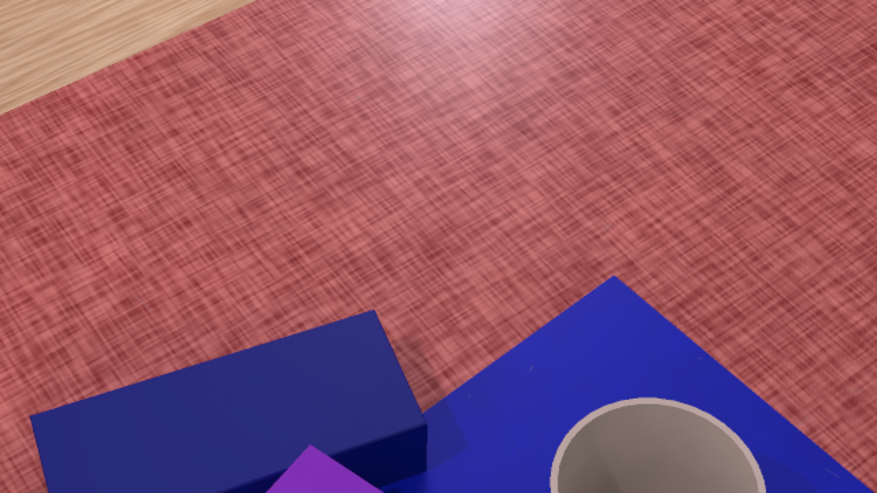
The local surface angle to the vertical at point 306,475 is 90 degrees.
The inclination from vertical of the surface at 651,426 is 9 degrees.
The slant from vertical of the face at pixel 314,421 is 90 degrees.
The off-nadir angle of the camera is 40 degrees.
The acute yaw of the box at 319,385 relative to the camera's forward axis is 68 degrees.
